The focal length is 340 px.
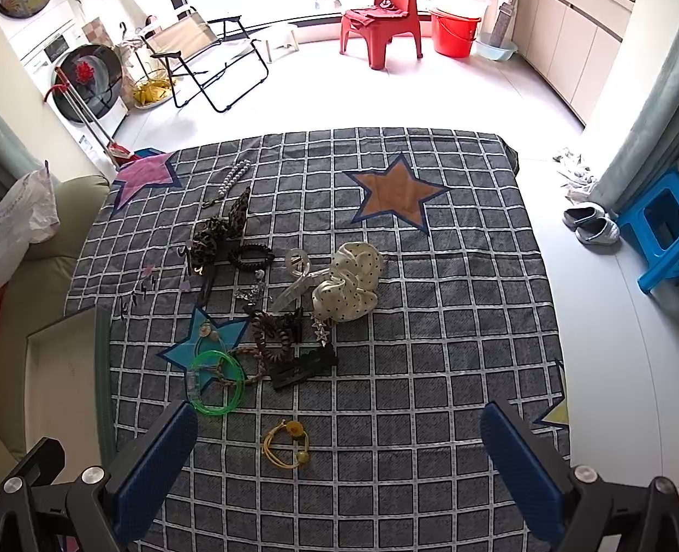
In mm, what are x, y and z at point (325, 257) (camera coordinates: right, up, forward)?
(-18, 24, 427)

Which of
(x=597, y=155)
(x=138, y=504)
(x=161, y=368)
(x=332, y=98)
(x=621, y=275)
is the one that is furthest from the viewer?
(x=332, y=98)

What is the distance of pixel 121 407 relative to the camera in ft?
1.16

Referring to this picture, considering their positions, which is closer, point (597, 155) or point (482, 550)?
point (482, 550)

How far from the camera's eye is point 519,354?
0.35 metres

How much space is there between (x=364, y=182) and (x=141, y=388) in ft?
1.40

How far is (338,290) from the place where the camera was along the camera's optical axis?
343mm

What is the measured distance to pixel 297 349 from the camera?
14.79 inches

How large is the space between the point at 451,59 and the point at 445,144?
172.2 cm

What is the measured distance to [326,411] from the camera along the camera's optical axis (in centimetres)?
33.9

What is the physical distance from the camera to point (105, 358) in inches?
14.74

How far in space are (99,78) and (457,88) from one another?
2.04 meters

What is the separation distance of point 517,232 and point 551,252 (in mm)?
784

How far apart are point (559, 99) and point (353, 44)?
1.34 meters

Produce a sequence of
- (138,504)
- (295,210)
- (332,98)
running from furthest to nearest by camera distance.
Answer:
(332,98) → (295,210) → (138,504)

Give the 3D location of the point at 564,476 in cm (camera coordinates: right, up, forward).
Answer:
(5.7, -4.8, 5.9)

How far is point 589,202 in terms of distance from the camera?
1052mm

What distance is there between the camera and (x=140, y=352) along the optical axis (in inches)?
15.27

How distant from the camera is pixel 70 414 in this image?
1.138ft

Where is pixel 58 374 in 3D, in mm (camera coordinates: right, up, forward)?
(-451, -143, 378)

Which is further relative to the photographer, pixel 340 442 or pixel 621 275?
pixel 621 275

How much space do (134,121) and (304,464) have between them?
7.412ft

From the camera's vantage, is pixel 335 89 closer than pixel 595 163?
No
